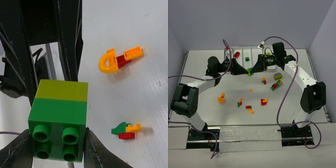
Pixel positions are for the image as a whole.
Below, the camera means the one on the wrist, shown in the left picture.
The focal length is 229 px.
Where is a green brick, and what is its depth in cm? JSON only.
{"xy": [57, 120], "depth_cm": 12.2}
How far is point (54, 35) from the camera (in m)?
0.20
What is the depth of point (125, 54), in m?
0.43
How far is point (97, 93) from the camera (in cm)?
48.9
